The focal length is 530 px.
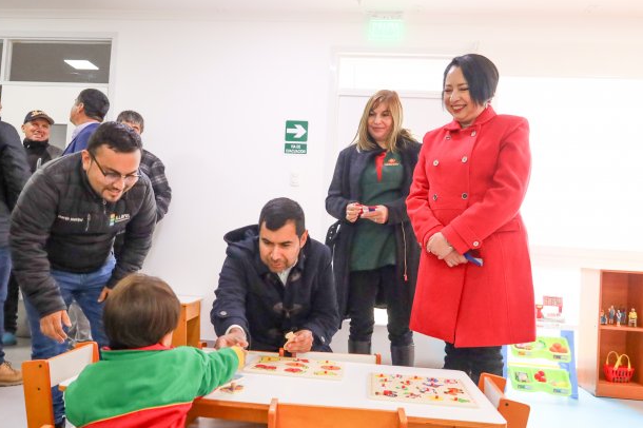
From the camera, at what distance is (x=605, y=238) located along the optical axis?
410cm

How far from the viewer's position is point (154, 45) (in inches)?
170

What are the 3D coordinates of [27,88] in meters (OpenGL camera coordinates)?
(-2.50, 1.07, -4.40)

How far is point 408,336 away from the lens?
8.26ft

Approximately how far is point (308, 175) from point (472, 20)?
1.75 metres

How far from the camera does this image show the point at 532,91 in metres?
4.20

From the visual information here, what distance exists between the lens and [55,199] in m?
1.86

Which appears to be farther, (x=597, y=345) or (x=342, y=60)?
(x=342, y=60)

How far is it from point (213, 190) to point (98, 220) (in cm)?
229

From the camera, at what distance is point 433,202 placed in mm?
1939

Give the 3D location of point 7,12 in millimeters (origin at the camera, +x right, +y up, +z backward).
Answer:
(-2701, 1739, -4449)

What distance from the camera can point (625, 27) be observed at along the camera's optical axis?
4.09 m

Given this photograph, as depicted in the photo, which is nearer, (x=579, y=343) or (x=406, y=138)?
(x=406, y=138)

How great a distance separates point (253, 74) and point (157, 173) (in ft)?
3.64

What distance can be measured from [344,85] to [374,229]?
212 cm

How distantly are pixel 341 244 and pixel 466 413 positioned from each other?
1426 millimetres

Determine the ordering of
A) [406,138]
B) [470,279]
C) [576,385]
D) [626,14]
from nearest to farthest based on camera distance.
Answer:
[470,279] → [406,138] → [576,385] → [626,14]

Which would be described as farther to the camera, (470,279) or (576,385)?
(576,385)

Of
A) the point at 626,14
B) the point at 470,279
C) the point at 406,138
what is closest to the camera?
the point at 470,279

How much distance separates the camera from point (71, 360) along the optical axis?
1.35 m

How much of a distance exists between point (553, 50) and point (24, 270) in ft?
12.9

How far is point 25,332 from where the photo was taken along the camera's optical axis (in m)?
3.99

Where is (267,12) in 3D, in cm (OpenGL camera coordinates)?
(-44, 162, -423)
